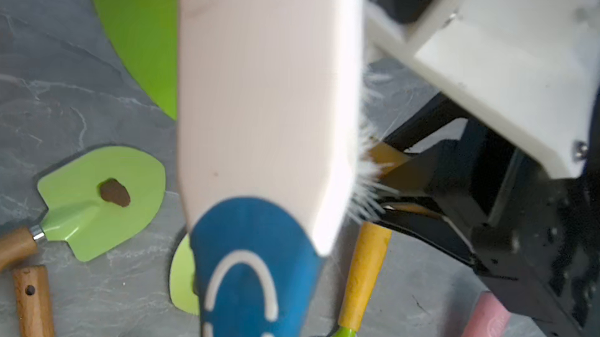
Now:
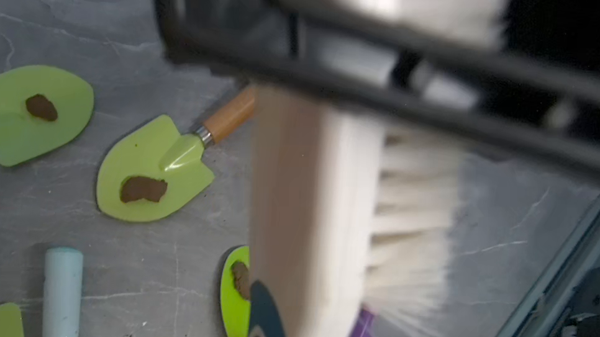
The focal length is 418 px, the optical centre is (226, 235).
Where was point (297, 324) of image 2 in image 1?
moved
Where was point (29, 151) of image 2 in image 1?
[104, 243]
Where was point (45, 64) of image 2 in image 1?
[117, 141]
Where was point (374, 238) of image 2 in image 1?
moved
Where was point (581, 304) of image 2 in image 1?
out of view
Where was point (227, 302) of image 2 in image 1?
out of view
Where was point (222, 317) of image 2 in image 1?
out of view
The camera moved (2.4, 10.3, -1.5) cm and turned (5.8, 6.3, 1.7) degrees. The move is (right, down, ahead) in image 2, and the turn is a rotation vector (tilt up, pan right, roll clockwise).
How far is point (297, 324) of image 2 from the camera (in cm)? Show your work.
Same point in image 1: it moved, so can't triangulate
Depth by eye ~ 6.9 cm
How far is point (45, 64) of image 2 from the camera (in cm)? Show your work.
Same point in image 1: (117, 141)
Lens distortion: small, but non-square pixels can throw off triangulation
Depth by eye ~ 36.4 cm
